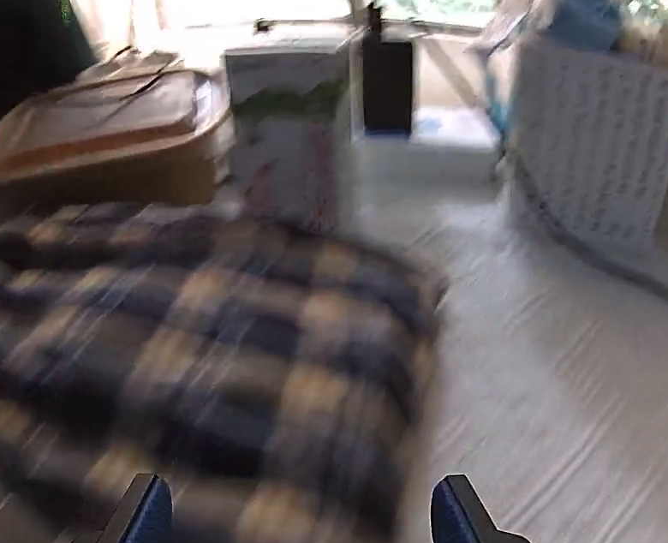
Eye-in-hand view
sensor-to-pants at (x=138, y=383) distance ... 15.7 cm
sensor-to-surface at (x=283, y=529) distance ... 13.3 cm
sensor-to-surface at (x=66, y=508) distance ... 12.8 cm
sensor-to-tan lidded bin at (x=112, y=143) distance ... 28.9 cm
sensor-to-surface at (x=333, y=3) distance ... 176.2 cm
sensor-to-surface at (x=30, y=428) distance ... 14.4 cm
